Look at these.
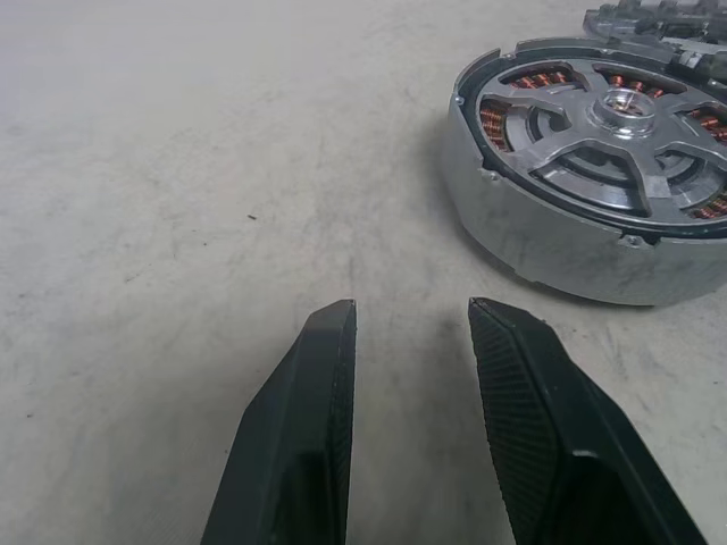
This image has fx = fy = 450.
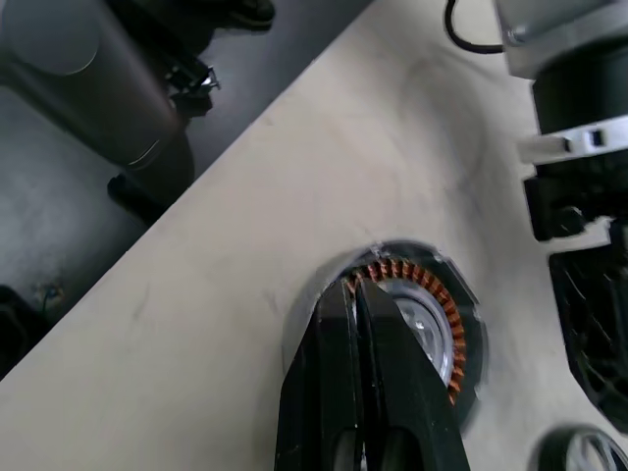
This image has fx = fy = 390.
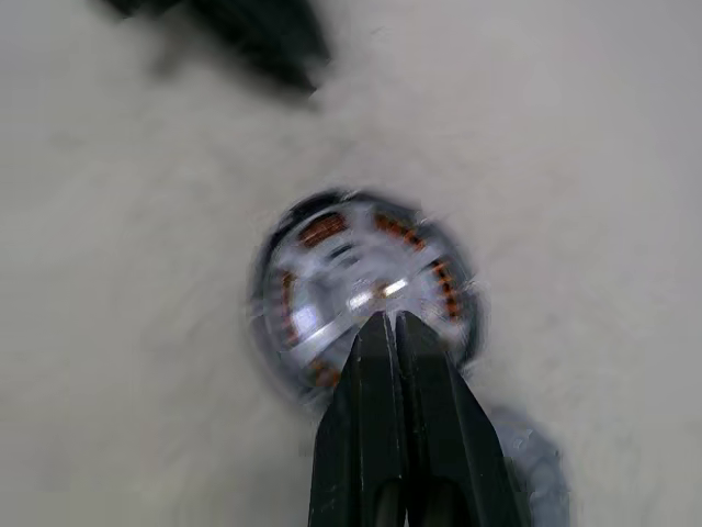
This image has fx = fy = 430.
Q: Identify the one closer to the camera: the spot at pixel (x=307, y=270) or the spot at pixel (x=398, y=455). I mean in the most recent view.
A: the spot at pixel (x=398, y=455)
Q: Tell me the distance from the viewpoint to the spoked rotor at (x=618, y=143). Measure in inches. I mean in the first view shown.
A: approx. 4.0 inches
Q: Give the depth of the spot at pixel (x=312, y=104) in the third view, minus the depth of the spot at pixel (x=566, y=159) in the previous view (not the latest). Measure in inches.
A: 2.2 inches
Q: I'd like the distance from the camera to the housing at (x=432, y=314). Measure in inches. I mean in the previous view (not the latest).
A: approx. 5.8 inches
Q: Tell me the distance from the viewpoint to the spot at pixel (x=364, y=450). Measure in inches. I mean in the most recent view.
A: approx. 2.4 inches
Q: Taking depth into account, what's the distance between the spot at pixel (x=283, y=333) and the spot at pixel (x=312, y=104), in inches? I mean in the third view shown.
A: approx. 4.6 inches
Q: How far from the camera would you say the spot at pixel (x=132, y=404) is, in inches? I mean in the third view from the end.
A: approx. 3.4 inches
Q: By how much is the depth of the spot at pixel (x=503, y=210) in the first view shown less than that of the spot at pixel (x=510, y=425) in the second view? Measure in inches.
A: 4.1 inches
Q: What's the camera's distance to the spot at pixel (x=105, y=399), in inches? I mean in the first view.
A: approx. 3.5 inches
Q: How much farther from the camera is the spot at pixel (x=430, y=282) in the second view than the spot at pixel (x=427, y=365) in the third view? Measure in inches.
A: 3.0 inches
